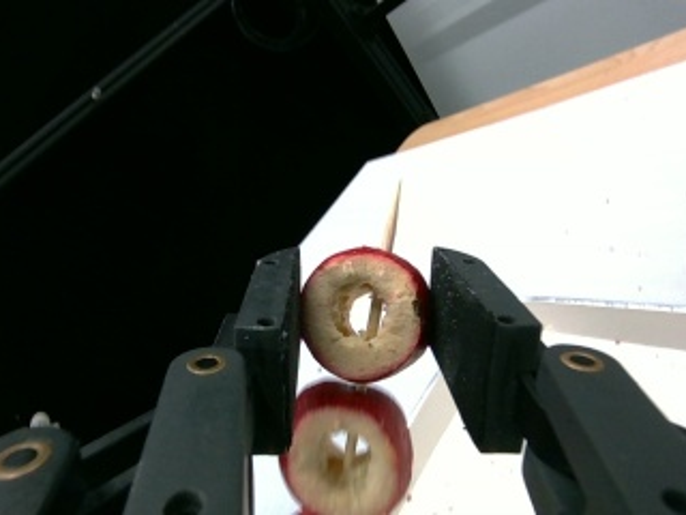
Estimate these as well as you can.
Camera-to-spot at (x=410, y=252) range?
Answer: About 38.1 centimetres.
Is it more than 190 centimetres from the camera to the spot at (x=305, y=177)? Reply YES or NO.
Answer: NO
Tell me if the spot at (x=258, y=428) is nearer to the camera than 10 centimetres. Reply YES or NO.
Answer: YES
Could you estimate how far the spot at (x=350, y=262) is from the camera?
Answer: I'd say 9.3 centimetres.
Estimate the distance between the camera and the spot at (x=41, y=43).
Answer: Estimated at 105.0 centimetres.
Kindly provide the distance between the spot at (x=350, y=262) and the spot at (x=455, y=277).
Answer: About 2.0 centimetres apart.
Estimate how far from the lens the spot at (x=674, y=196) is.
Answer: The depth is 24.2 centimetres.
